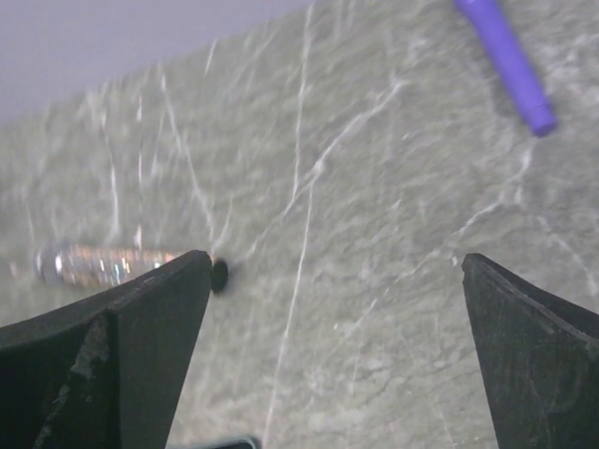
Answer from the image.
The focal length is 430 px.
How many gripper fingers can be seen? Two fingers.
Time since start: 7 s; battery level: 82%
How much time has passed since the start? 7 seconds have passed since the start.
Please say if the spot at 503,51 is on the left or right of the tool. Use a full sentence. Measured against the claw, the spot at 503,51 lies right.
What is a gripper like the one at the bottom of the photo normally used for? It is used for grasping and holding objects so they can be picked up or moved.
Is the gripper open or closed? It is open.
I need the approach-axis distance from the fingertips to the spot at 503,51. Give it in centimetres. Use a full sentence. Measured along the approach axis, the fingertips are short of the spot at 503,51 by 34.7cm.
